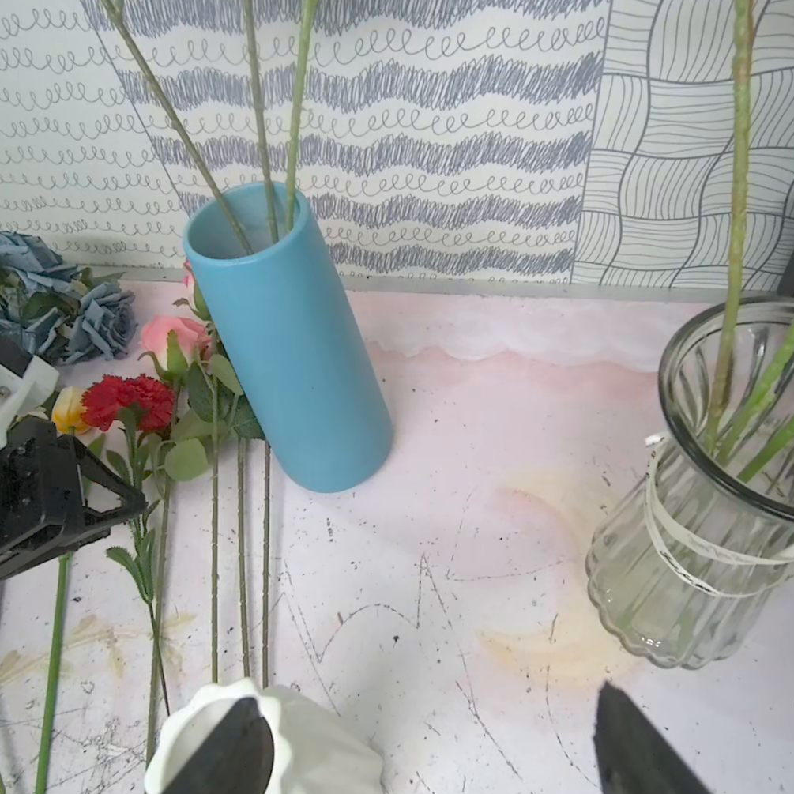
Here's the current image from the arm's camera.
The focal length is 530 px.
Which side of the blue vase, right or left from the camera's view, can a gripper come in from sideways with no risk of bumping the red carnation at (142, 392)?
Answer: right
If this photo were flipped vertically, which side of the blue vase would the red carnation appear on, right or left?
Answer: left
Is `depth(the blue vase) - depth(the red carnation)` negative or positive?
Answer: negative
